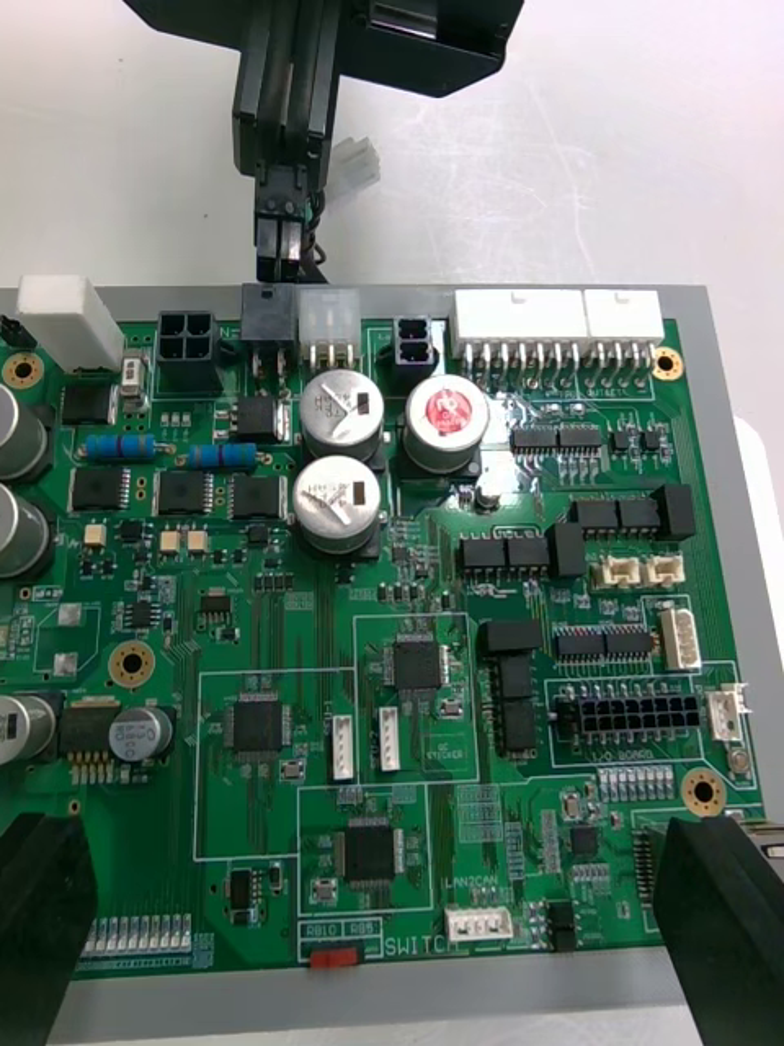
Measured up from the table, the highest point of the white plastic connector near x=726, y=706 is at 6.4 inches.
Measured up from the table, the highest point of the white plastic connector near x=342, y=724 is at 6.3 inches.
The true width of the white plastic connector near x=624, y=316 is 0.7 inches.
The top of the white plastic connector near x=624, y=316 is 6.5 inches above the table.
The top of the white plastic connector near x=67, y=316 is 7.1 inches above the table.
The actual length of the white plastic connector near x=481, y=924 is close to 0.5 inches.
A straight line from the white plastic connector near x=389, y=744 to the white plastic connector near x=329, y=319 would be 3.7 inches long.
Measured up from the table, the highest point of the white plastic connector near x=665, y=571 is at 6.5 inches.
